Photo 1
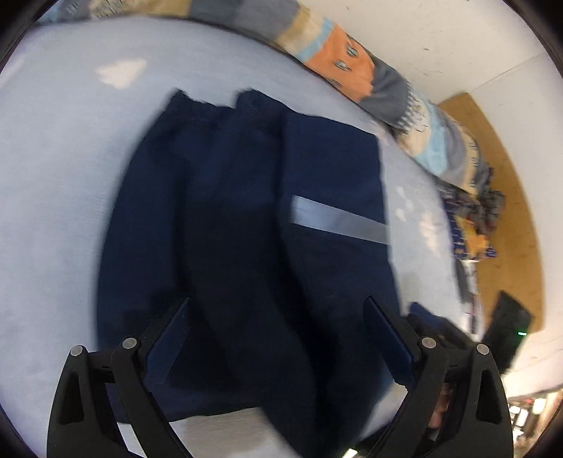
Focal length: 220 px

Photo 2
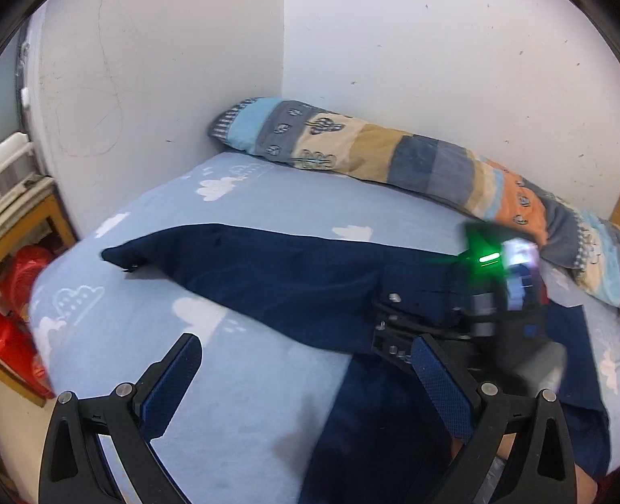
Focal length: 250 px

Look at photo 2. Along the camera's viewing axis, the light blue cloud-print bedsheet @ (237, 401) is 0.224 meters out.
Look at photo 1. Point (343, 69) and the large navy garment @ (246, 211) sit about 0.455 meters from each other.
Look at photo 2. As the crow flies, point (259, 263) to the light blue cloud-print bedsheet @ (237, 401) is 0.209 meters.
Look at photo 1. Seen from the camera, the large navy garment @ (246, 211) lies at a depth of 0.166 meters.
